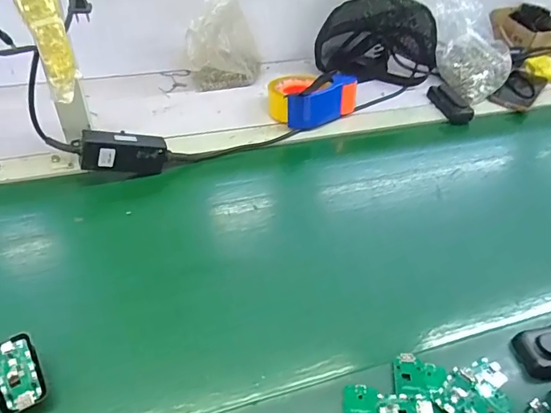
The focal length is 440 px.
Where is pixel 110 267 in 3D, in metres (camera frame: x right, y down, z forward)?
(-0.258, 0.097, 0.697)

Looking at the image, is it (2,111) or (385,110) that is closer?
(2,111)

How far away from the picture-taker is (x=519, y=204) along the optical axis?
1.032 meters

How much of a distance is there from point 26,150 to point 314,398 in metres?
0.561

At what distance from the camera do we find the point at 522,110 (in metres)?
0.847

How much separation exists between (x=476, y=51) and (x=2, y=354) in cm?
96.6

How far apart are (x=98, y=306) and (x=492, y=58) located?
0.868 metres

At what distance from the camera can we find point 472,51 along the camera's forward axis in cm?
92.9

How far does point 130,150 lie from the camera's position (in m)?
0.637

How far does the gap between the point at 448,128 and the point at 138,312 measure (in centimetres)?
67.1

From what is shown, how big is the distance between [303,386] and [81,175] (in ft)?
1.547

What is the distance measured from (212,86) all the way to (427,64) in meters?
0.467

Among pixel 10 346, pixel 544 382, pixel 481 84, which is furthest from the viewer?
pixel 481 84

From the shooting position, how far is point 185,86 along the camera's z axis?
2.865ft

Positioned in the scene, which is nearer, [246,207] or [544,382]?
[544,382]

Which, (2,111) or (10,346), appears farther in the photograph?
(2,111)

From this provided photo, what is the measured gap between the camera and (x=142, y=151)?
644mm

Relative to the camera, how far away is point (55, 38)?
0.200m

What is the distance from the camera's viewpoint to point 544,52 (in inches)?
38.19

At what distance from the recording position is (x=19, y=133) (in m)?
0.711

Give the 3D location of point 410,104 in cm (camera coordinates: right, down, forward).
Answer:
(27.4, -20.7, 90.1)

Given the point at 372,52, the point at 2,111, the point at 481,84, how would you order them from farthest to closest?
the point at 372,52 → the point at 481,84 → the point at 2,111

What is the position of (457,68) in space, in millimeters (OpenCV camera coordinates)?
(377, -285, 918)
